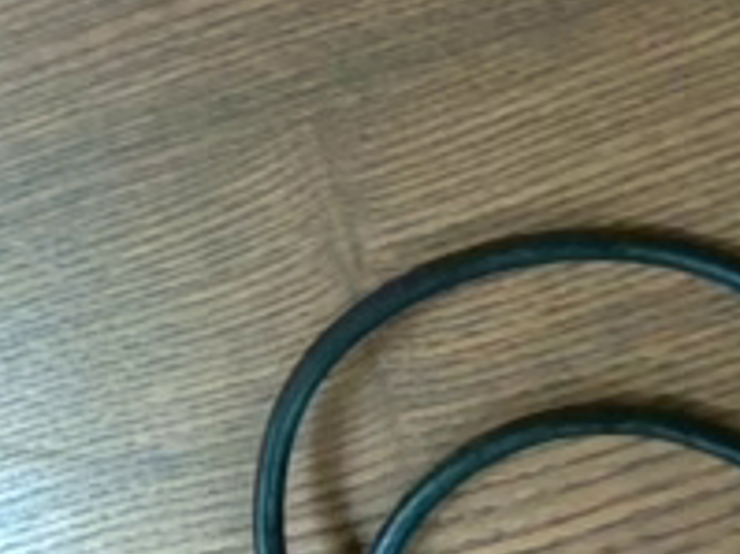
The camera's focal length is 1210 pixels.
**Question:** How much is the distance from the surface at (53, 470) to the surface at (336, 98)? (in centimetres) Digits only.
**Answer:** 8.8

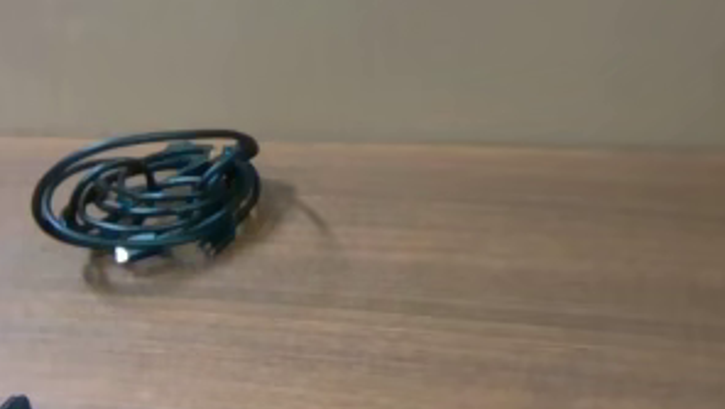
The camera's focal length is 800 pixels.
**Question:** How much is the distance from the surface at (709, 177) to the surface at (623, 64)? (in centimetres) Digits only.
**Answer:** 10.5

